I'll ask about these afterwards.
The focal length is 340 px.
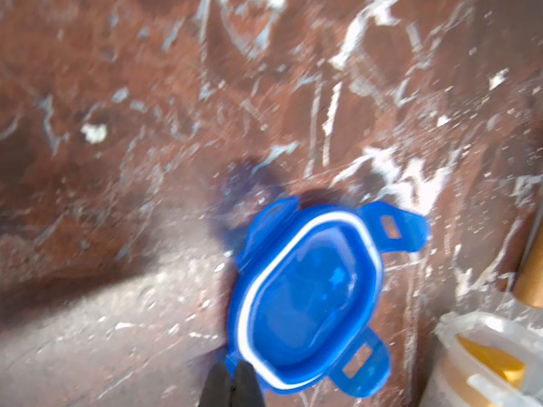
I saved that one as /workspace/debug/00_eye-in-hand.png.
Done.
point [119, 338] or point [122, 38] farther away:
point [119, 338]
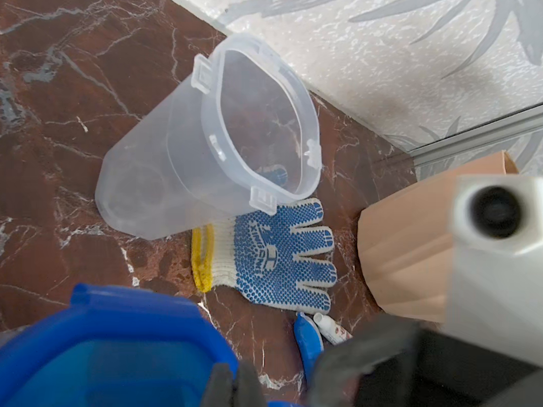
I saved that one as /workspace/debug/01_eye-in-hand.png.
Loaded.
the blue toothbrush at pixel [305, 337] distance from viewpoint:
0.352 m
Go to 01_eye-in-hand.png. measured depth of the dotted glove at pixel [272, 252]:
0.345 m
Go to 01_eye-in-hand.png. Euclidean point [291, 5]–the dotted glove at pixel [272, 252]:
0.281 m
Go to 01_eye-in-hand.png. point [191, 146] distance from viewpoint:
0.149 m
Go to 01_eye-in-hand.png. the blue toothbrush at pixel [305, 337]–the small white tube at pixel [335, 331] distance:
0.047 m
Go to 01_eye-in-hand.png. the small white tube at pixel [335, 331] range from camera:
0.384 m
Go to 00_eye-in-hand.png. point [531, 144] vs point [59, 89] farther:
point [531, 144]
